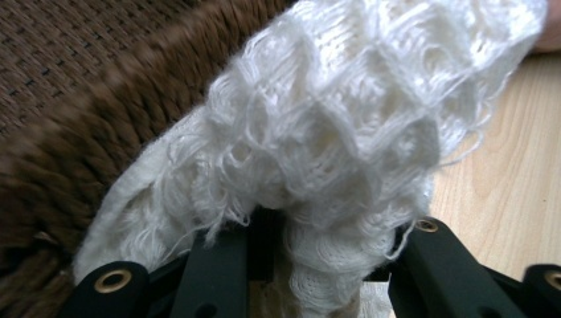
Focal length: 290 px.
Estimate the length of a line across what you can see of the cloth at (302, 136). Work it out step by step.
True size ≈ 5.8 cm
Opposite edges: (215, 79), (421, 216)
Size in pixels = √((421 - 215)² + (216 - 79)²) = 247 px
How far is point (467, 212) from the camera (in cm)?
16.9
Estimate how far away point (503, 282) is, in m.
0.063
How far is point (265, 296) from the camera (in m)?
0.083
